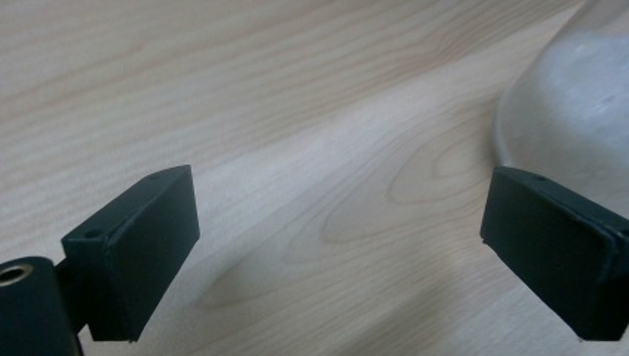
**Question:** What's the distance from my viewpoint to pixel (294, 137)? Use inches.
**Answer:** Estimated at 6.7 in.

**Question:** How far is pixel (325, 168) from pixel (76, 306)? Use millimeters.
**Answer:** Straight line: 118 mm.

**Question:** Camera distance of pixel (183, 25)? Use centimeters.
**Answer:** Somewhere near 19.8 cm.

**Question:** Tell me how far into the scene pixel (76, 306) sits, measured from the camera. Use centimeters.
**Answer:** 6.2 cm from the camera.

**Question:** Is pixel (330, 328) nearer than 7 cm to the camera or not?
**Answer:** no

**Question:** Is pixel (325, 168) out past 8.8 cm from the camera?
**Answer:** yes

